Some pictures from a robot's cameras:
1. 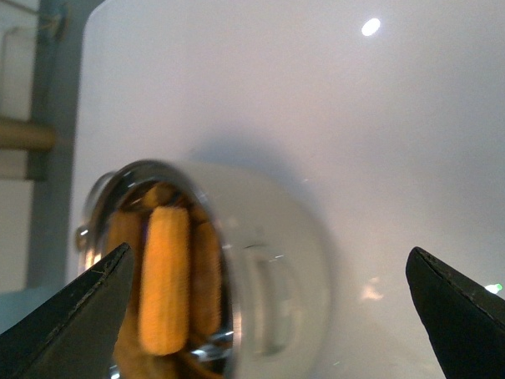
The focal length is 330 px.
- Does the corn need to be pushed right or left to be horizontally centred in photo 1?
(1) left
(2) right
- 2
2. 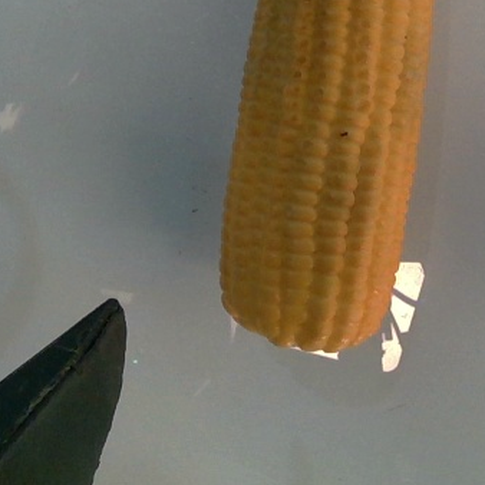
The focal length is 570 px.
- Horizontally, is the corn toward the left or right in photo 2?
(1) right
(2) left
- 1
